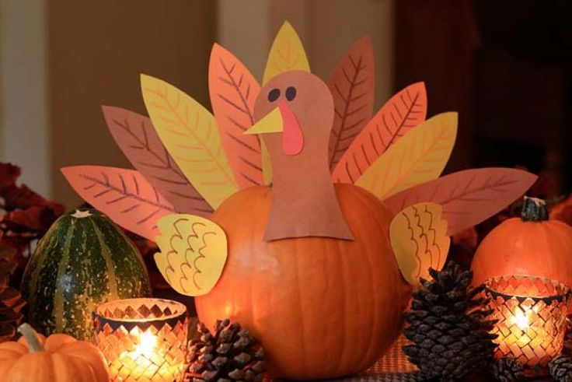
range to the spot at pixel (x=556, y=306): 113.0 centimetres
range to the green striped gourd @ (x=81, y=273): 115.0 centimetres
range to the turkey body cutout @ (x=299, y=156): 110.8 centimetres
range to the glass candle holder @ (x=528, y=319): 112.7 centimetres
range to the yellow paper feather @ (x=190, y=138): 117.7 centimetres
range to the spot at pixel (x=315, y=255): 109.5 centimetres
